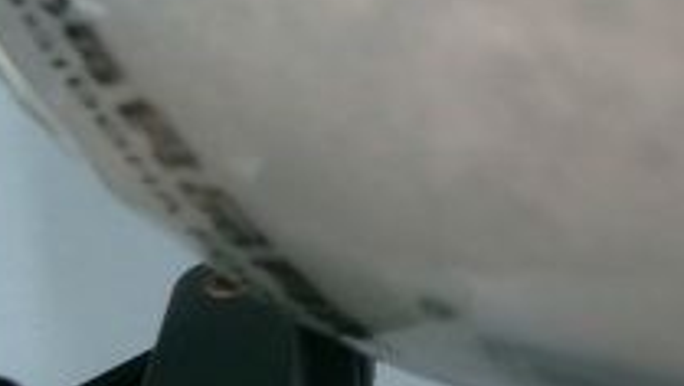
I'd like the distance from the camera to the spot at pixel <76, 358>. Report lengths in centimeters. Just the number.
16.8
I'd like the distance from the camera to the spot at pixel <54, 305>. Report lengths in centimeters. Just the number.
17.6
I'd like the distance from the camera to the spot at pixel <47, 204>. Report lengths in centimeters. Just the number.
19.0
I'd like the distance from the camera to the spot at pixel <126, 341>. Report lengths in centimeters. Just the number.
16.8
I'd like the distance from the camera to the spot at pixel <1, 165>. Report lengths in centimeters. Just the number.
19.8
I'd like the distance from the camera to the spot at pixel <67, 168>. Report lengths in centimeters. Just the number.
19.5
From where this photo was taken, how far away is the spot at pixel <342, 374>? Report lengths in centimeters. Just the number.
8.7
